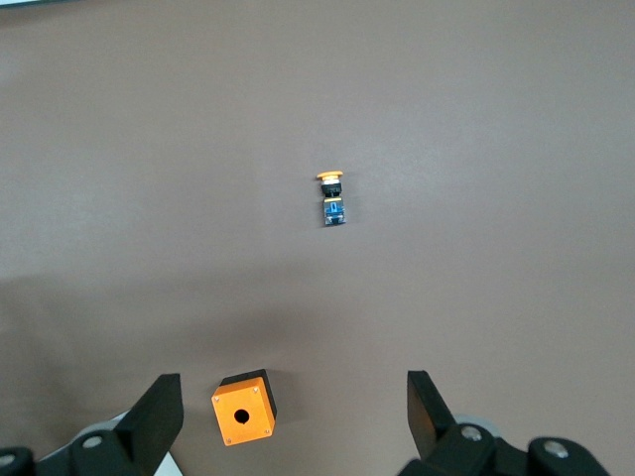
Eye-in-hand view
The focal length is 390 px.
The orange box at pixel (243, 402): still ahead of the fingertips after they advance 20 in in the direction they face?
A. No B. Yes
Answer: A
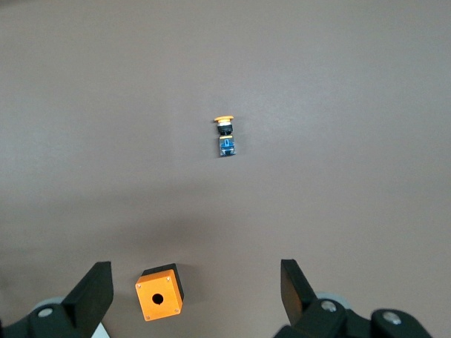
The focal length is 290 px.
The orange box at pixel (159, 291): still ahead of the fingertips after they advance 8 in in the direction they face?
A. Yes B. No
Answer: A
